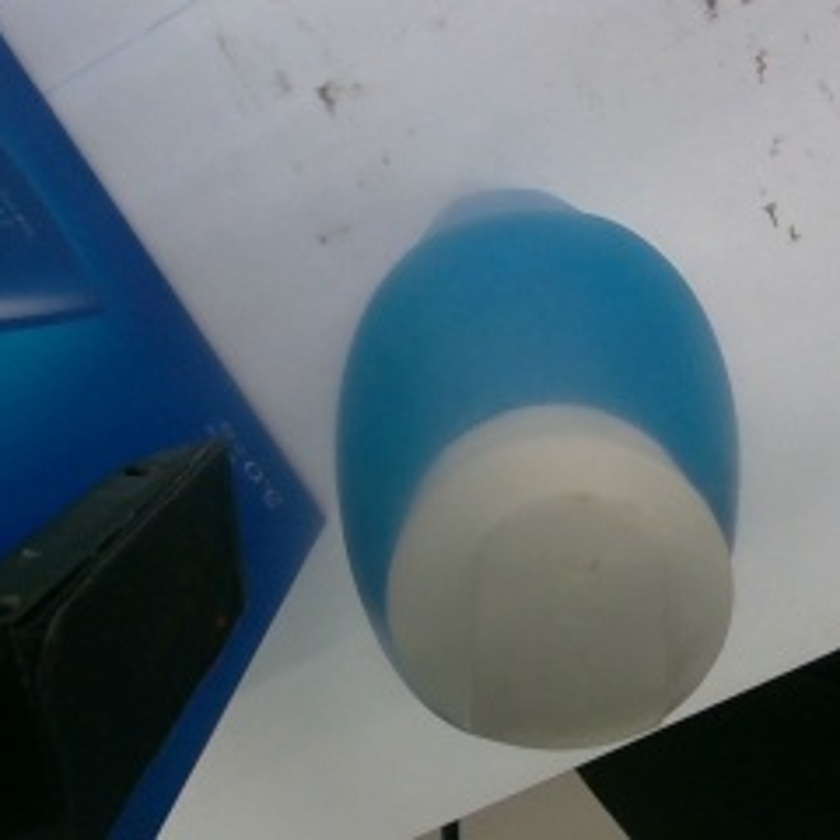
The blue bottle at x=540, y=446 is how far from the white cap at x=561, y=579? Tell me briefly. Roughly 0.5 inches.
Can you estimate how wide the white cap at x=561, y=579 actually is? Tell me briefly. About 1.2 inches, judging by the image.
